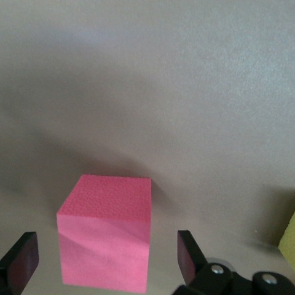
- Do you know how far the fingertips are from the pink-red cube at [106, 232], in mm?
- 18 millimeters in a straight line.
